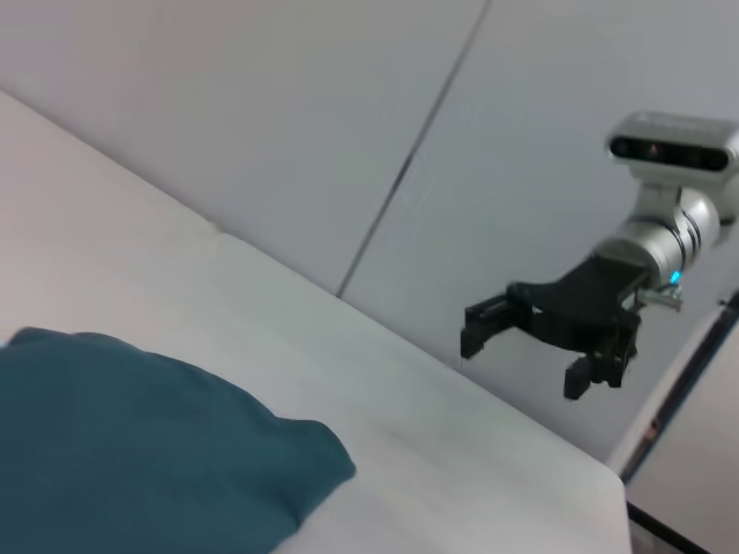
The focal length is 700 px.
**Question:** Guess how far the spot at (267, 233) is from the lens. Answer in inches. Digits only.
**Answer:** 37.0

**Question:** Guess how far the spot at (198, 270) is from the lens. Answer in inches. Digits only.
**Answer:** 29.7

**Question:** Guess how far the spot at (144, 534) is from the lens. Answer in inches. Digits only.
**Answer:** 13.8

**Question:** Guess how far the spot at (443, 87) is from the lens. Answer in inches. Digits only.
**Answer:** 33.4

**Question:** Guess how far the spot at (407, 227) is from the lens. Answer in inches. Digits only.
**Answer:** 34.7

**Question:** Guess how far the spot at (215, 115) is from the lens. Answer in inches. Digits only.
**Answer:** 37.2

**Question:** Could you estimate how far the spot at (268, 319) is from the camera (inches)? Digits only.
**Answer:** 28.5

